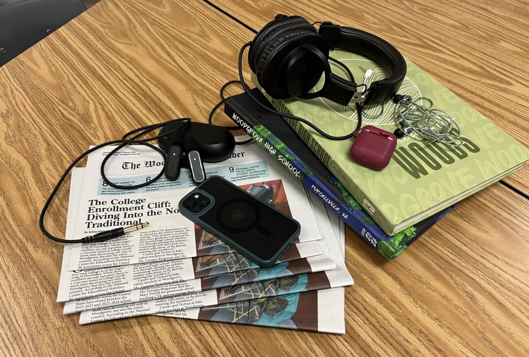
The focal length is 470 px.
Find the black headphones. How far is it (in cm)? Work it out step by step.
Location: (309, 58)
Opposite edges: (249, 50), (404, 74)
Apparent size = sqrt((404 - 249)**2 + (74 - 50)**2) = 157 px
Real size ~ 18.5 cm
Depth = focal length * real size / apparent size = 470 * 18.5 / 157 = 55.4 cm
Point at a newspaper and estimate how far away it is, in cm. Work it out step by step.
Location: (240, 289)
Opposite edges: (81, 323), (341, 257)
Apparent size = sqrt((341 - 81)**2 + (323 - 257)**2) = 268 px
Real size ~ 28.2 cm
Depth = focal length * real size / apparent size = 470 * 28.2 / 268 = 49.5 cm
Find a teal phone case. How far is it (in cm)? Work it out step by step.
Location: (225, 236)
Opposite edges: (190, 192), (287, 248)
Apparent size = sqrt((287 - 190)**2 + (248 - 192)**2) = 112 px
Real size ~ 12.5 cm
Depth = focal length * real size / apparent size = 470 * 12.5 / 112 = 52.5 cm
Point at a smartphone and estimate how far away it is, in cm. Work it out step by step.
Location: (240, 220)
Opposite edges: (188, 193), (289, 246)
Apparent size = sqrt((289 - 188)**2 + (246 - 193)**2) = 114 px
Real size ~ 12.7 cm
Depth = focal length * real size / apparent size = 470 * 12.7 / 114 = 52.4 cm
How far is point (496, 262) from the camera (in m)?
0.529
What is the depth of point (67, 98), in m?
0.652
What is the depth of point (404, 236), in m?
0.507
